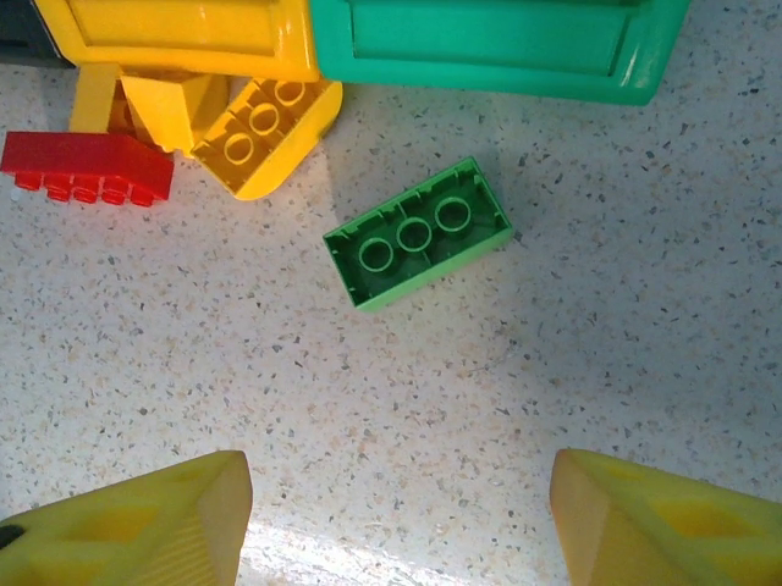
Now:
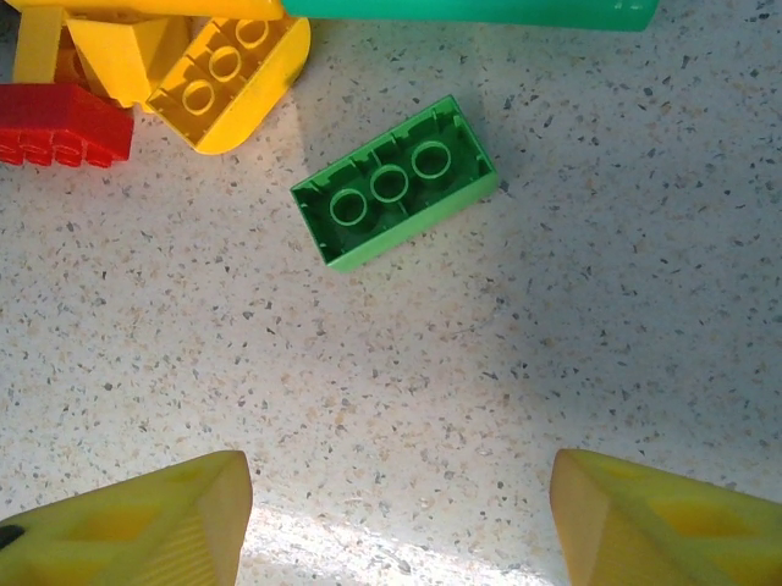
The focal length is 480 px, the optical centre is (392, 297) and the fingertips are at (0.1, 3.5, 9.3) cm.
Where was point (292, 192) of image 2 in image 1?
[324, 238]
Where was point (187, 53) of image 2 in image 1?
[229, 108]
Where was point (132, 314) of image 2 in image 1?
[168, 344]
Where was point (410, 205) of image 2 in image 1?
[432, 253]
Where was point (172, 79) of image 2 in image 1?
[215, 131]
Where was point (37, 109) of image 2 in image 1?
[89, 155]
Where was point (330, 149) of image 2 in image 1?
[357, 197]
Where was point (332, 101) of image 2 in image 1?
[360, 153]
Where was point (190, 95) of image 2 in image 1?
[230, 146]
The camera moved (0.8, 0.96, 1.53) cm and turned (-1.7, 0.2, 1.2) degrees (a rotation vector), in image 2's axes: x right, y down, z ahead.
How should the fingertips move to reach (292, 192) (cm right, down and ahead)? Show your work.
In image 1: (324, 238)
Lens distortion: small
Without the rotation = (324, 238) rotated by (1.7, -0.2, -1.2) degrees = (321, 225)
Parallax in y = 225 − 192 = 33 px
Pixels from centre = 225 − 297 = -72 px
Depth = (focal length × move down − pixels from centre × move ahead) / parallax = (480 × 0.96 − (-72) × 1.53) / 33 = (460.8 − (-110.16)) / 33 = 570.96 / 33 = 17.3 cm
Right of the camera = (x − centre x) × depth / focal length = (292 − 392) × 17.3 / 480 = -3.6 cm
Down from the camera = (y − centre y) × depth / focal length = (192 − 297) × 17.3 / 480 = -3.8 cm
From the fingertips = (right, down, depth) − fingertips = (-3.6, -3.8, 17.3) − (0.1, 3.5, 9.3) = (-3.7, -7.3, 8.0) cm
Is that point where the fingertips would close? no
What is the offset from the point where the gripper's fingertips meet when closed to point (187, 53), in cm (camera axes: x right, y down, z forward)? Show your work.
In image 1: (229, 108)
Lens distortion: small
Without the rotation = (229, 108) rotated by (1.7, -0.2, -1.2) degrees = (221, 95)
Parallax in y = 95 − 53 = 42 px
Pixels from centre = 95 − 297 = -202 px
Depth = (focal length × move down − pixels from centre × move ahead) / parallax = (480 × 0.96 − (-202) × 1.53) / 42 = (460.8 − (-309.06)) / 42 = 769.86 / 42 = 18.3 cm
Right of the camera ≈ -7.9 cm
Down from the camera ≈ -9.5 cm
From the fingertips = (right, down, depth) − fingertips = (-7.9, -9.5, 18.3) − (0.1, 3.5, 9.3) = (-8.0, -13.0, 9.0) cm
Is that point where the fingertips would close? no
